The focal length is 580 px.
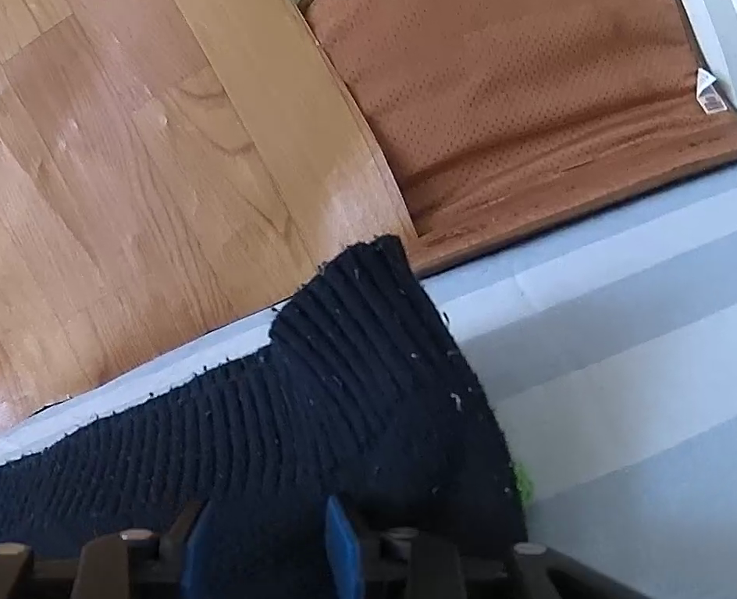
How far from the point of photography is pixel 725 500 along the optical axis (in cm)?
16.1

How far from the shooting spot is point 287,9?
452 millimetres

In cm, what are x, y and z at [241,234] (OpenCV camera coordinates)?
(-11.1, -5.9, 51.2)

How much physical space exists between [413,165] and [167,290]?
0.25 m

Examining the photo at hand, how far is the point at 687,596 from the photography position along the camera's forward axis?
0.449 ft

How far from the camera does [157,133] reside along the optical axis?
0.47 meters

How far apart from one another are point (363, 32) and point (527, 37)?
0.490ft

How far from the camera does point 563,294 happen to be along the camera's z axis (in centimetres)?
31.4

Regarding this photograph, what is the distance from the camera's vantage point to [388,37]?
0.47 metres

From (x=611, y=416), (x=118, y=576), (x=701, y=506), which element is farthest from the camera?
(x=611, y=416)

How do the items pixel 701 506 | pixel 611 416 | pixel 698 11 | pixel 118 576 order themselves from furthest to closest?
pixel 698 11 → pixel 611 416 → pixel 701 506 → pixel 118 576

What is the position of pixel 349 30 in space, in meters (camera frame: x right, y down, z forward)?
(-0.009, -0.231, 0.465)

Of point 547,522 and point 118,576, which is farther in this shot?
point 547,522

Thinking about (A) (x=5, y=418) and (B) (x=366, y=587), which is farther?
(A) (x=5, y=418)

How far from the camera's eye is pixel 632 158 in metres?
0.43

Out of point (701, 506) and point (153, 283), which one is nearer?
point (701, 506)

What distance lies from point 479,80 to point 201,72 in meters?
0.24

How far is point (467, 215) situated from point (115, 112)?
1.018 ft

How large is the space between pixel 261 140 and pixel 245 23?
10.5 cm

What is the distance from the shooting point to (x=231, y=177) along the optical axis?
495 millimetres

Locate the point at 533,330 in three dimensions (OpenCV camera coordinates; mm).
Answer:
(85, 14, 294)

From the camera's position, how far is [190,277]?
52.1 cm

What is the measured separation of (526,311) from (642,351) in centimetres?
7.9
